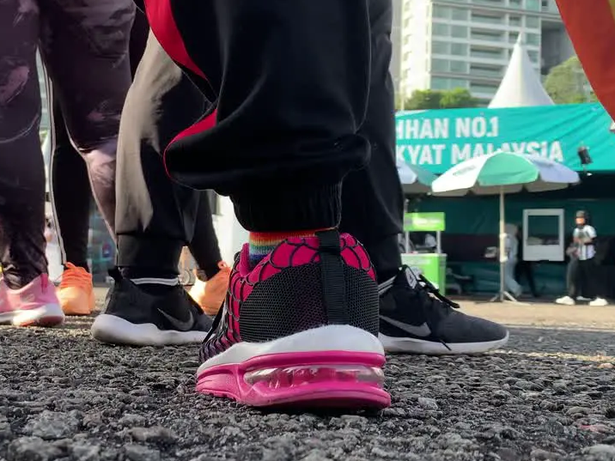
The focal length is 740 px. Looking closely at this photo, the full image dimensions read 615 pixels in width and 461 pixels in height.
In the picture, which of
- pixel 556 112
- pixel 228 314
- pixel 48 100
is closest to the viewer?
pixel 228 314

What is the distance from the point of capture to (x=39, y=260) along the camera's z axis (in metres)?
2.06

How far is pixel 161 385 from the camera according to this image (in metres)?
1.01

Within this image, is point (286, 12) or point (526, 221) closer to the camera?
point (286, 12)

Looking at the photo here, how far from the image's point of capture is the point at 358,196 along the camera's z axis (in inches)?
61.0

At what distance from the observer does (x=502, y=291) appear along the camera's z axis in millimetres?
9192

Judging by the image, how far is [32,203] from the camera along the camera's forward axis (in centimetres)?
203

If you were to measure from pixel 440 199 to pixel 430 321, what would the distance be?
9832 millimetres

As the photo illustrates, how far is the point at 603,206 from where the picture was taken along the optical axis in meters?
11.4

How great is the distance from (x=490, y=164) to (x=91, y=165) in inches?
275

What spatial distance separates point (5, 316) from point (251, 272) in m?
1.40

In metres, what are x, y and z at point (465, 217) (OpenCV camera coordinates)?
(2.32, -0.19, 11.37)

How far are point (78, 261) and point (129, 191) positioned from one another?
1082 millimetres

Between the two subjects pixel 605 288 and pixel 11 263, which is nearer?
pixel 11 263

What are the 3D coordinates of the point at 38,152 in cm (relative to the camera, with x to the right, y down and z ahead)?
(-77, -22, 204)

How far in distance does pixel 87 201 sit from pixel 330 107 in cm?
189

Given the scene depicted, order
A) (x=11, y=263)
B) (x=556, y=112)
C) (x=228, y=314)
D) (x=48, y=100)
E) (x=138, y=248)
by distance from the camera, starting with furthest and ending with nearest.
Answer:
(x=556, y=112) → (x=48, y=100) → (x=11, y=263) → (x=138, y=248) → (x=228, y=314)

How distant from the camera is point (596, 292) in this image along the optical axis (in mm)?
10511

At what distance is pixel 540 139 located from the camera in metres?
9.56

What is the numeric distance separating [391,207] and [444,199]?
988 cm

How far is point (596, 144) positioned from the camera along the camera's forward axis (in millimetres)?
9367

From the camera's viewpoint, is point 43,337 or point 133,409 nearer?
point 133,409

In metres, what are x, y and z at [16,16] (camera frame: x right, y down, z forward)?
(-0.79, -0.58, 1.93)
